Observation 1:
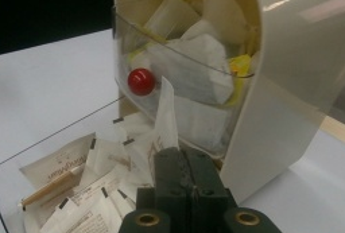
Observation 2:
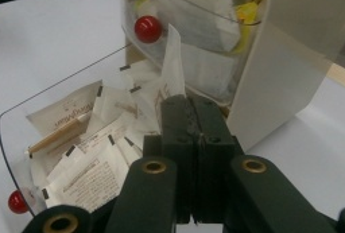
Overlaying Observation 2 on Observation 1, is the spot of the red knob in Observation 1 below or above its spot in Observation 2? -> below
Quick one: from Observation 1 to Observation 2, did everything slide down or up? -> up
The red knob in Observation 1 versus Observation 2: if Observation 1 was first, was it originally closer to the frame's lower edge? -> yes
